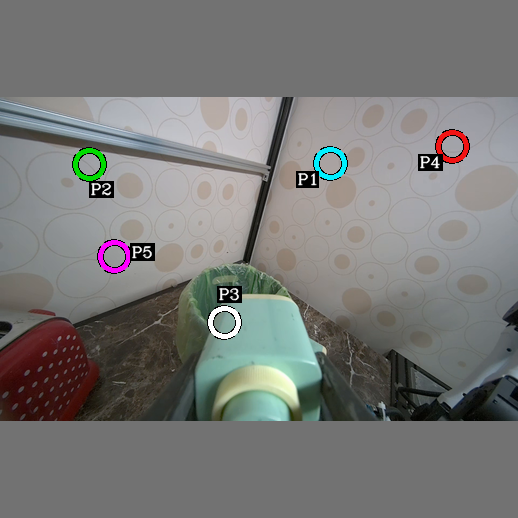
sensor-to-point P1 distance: 677 millimeters
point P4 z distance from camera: 487 millimeters
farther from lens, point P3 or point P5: point P5
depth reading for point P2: 377 millimeters
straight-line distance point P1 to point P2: 710 millimeters
